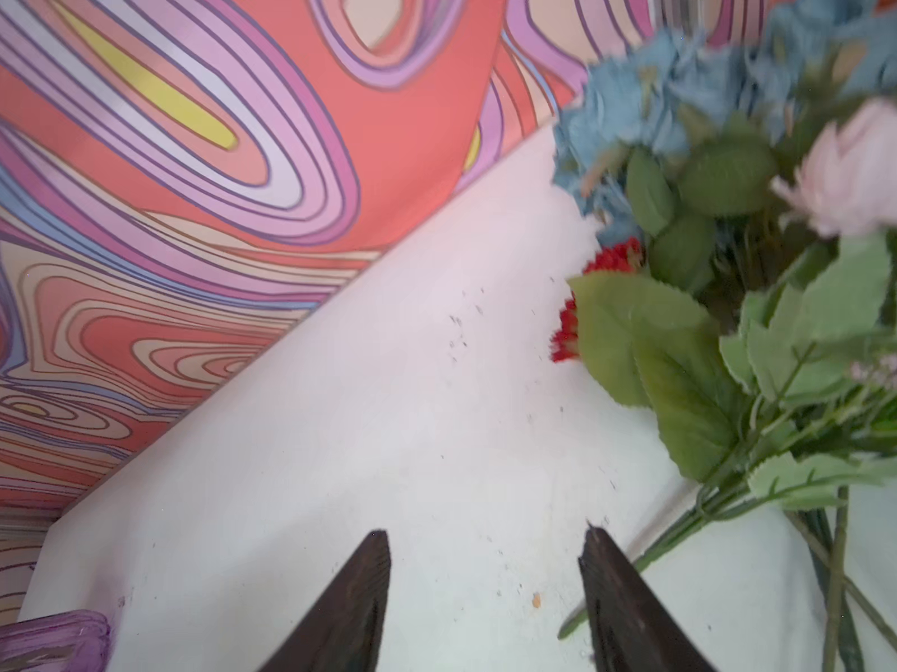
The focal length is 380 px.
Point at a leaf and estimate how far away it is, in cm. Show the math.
Pixel: (650, 197)
Opposite edges: (630, 157), (664, 227)
Span in the image = sqrt((664 - 630)**2 + (227 - 157)**2) = 78 px
Actual span ~ 4.6 cm
Depth = focal length * actual span / span in the image = 380 * 4.6 / 78 = 22.4 cm
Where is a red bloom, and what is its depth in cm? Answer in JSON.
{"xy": [620, 257], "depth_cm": 23.1}
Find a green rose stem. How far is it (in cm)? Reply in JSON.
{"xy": [815, 544], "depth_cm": 17.7}
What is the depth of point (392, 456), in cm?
34.1
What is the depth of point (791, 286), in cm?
14.8
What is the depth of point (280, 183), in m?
0.425
